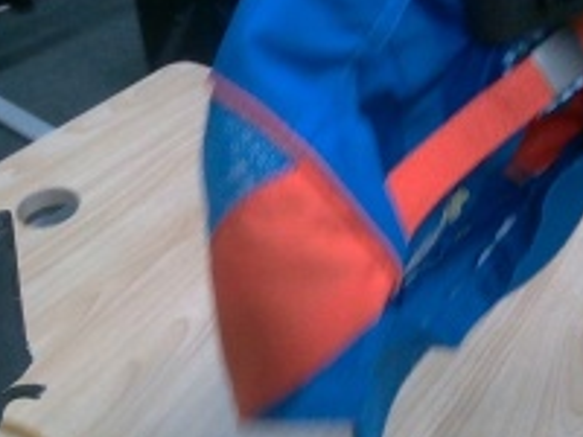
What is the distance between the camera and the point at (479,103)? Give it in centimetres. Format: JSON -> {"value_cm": 17.7}
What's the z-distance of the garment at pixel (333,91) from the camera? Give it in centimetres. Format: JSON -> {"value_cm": 13.6}
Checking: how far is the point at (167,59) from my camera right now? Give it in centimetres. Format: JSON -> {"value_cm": 161.7}
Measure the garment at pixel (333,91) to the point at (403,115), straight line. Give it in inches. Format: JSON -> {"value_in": 2.3}
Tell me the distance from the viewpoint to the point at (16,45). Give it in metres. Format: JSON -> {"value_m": 2.068}
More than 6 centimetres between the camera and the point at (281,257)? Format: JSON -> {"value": true}
